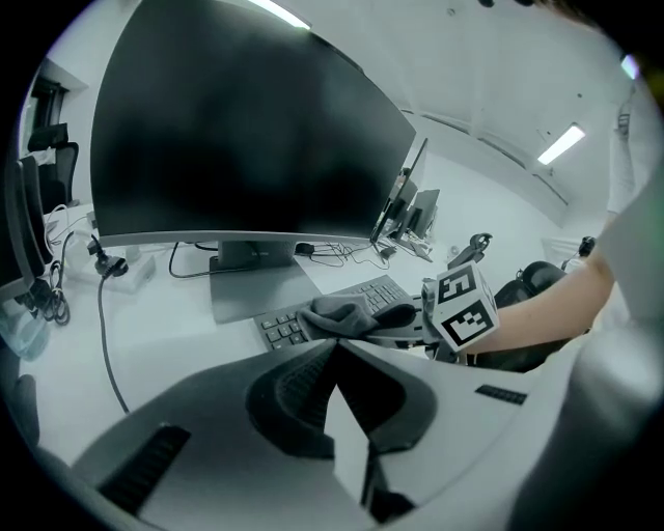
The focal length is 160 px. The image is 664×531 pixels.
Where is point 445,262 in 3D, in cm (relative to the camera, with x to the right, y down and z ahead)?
(97.5, -1.3, 120.8)

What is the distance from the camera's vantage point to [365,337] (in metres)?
0.24

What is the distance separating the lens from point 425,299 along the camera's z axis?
8.40 inches

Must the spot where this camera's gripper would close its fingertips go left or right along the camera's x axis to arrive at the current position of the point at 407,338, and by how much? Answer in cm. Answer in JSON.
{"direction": "right", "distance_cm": 9.4}

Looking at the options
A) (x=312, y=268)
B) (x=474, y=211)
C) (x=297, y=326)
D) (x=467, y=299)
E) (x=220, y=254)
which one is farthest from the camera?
(x=474, y=211)

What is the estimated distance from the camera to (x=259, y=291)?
11.26 inches

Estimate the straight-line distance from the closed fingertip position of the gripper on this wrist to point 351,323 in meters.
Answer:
0.14

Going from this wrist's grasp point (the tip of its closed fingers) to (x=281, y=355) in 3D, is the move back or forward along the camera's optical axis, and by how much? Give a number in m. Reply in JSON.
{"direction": "back", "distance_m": 0.033}

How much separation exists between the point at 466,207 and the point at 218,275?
12.839ft

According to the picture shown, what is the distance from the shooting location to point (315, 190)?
25.2 centimetres

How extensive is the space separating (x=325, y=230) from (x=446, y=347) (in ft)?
0.95

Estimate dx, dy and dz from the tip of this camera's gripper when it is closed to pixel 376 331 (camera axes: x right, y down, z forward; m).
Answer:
(0.059, 0.055, 0.126)

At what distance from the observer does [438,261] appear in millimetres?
1134

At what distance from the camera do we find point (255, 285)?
0.29 meters

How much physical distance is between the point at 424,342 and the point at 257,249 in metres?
0.35

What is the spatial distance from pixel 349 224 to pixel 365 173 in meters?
0.12

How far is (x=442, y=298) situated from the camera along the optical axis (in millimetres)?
170

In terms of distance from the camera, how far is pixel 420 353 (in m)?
0.29

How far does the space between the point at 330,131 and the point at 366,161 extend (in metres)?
0.10

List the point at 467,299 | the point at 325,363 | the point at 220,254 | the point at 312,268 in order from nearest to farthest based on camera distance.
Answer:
the point at 325,363 < the point at 467,299 < the point at 220,254 < the point at 312,268

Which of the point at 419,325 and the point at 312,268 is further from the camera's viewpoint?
the point at 312,268

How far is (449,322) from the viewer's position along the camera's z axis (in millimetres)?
147

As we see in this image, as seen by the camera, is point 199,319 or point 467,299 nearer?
point 467,299

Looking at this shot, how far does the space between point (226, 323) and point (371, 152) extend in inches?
15.73

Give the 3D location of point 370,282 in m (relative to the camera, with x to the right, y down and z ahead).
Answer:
(0.103, 0.052, 0.436)

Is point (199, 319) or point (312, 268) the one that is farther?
point (312, 268)

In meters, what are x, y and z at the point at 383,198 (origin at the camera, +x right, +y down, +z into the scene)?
(0.122, -0.165, 0.366)
